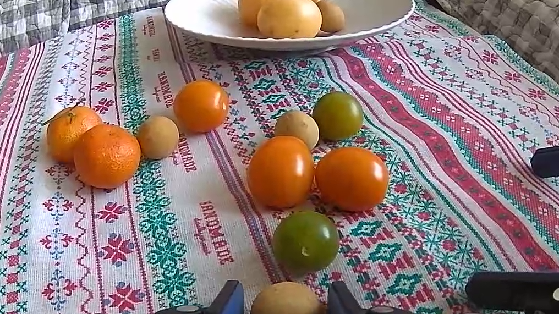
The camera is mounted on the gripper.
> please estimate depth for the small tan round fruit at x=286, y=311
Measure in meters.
about 0.139 m
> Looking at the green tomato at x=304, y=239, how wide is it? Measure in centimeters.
about 2.8 cm
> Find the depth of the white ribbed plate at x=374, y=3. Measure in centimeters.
about 33.8 cm
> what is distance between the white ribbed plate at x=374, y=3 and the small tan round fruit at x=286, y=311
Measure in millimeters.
about 305 mm
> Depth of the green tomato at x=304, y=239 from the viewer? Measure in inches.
about 6.6 in
